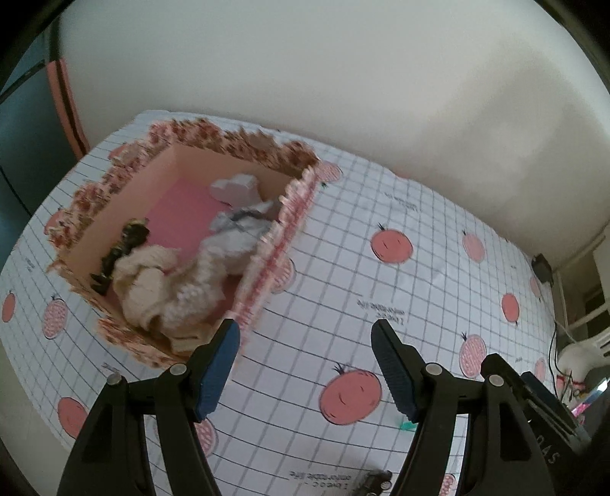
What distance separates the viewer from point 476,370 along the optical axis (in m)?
0.251

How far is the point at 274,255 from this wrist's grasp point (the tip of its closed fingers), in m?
0.081

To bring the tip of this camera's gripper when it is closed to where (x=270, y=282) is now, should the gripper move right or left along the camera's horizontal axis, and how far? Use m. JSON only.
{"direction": "left", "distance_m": 0.030}

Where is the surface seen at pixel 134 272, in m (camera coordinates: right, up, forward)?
(-0.158, -0.010, 0.178)

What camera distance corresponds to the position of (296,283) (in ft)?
0.929

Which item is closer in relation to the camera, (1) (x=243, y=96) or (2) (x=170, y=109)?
(1) (x=243, y=96)

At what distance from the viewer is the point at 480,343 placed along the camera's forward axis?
0.901 ft

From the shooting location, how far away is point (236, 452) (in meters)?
0.173

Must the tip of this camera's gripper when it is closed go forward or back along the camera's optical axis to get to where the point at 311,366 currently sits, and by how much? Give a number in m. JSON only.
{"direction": "forward", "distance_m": 0.105}

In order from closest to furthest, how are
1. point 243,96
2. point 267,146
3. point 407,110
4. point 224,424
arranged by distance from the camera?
point 224,424 < point 267,146 < point 407,110 < point 243,96

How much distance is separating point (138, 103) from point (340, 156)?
69.6 centimetres

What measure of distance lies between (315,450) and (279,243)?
21.6 centimetres

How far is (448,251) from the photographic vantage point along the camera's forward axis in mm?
353

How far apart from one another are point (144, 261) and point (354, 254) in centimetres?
25.7

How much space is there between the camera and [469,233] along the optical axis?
15.44 inches

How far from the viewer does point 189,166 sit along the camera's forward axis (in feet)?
1.004

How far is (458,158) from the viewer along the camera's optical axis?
40.7cm

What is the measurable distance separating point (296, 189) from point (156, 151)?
0.225m

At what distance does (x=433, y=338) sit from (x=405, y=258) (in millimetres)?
126

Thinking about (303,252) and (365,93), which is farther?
(365,93)

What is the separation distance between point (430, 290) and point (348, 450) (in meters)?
0.242

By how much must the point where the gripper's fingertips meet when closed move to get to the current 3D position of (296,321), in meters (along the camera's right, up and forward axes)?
(-0.009, -0.033, 0.129)

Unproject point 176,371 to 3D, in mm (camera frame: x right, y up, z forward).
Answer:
(-45, -38, 67)

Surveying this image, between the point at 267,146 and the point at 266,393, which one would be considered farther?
the point at 267,146

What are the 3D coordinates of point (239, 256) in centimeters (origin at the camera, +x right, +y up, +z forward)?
(-6.2, 0.4, 22.1)

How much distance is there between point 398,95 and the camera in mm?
355

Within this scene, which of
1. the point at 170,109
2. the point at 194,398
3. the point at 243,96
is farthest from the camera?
the point at 170,109
